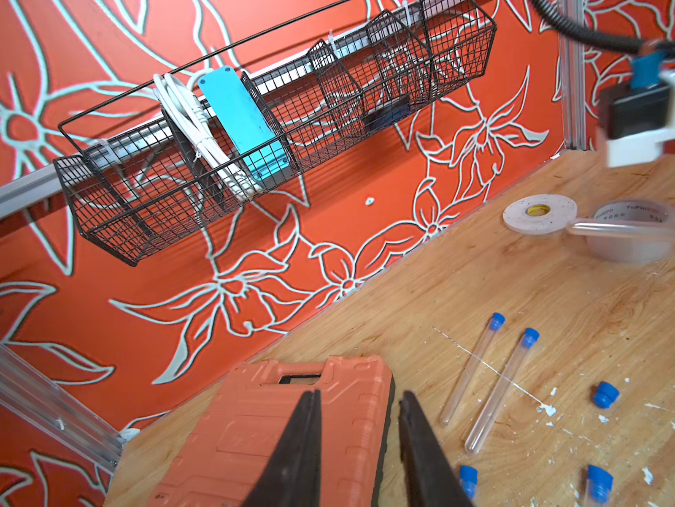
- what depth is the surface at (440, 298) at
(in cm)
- That's 46.7 centimetres.
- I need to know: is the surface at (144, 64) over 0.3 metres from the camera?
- Yep.
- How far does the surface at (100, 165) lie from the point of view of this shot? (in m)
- The depth is 0.399 metres.
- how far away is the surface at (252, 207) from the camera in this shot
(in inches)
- Roughly 20.2 inches from the viewpoint.
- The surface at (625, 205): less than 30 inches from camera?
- Yep.
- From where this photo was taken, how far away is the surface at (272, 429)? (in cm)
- Roughly 35.0 centimetres from the viewpoint.
